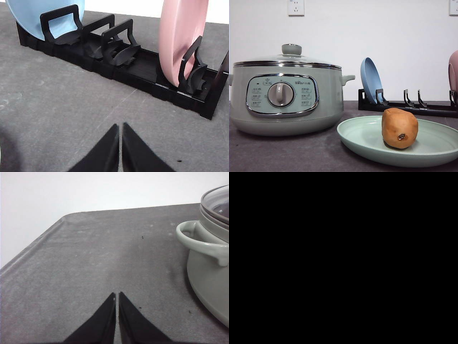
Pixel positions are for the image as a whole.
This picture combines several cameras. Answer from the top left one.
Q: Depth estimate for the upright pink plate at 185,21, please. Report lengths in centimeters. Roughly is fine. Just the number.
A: 36
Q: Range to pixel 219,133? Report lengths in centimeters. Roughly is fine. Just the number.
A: 29
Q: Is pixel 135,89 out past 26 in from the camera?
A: no
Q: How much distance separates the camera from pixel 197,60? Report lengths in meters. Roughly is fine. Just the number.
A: 0.39
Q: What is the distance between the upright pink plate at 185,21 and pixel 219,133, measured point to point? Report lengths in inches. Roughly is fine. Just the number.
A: 7
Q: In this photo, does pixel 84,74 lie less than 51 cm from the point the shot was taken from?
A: yes
